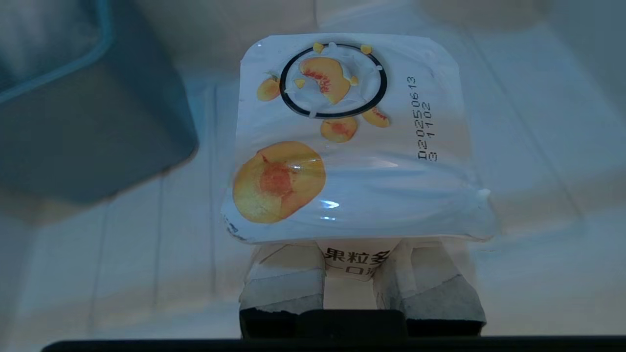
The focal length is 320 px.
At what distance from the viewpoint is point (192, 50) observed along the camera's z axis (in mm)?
360

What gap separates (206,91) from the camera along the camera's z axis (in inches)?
13.91

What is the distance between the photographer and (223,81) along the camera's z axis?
36.0 centimetres

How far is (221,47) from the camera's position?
1.185ft

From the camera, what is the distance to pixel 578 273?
21.9 cm

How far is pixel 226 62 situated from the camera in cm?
36.3
